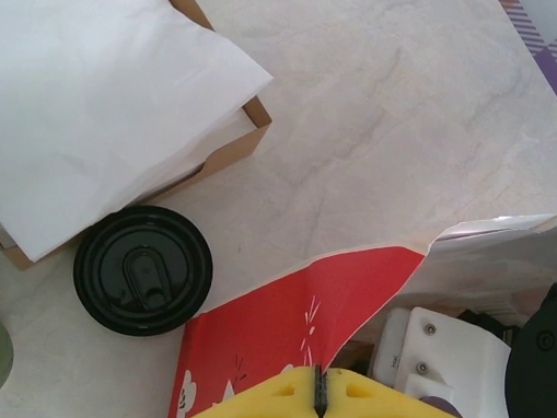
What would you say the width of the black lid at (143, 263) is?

9.1 cm.

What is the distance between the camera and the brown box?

35.8 cm.

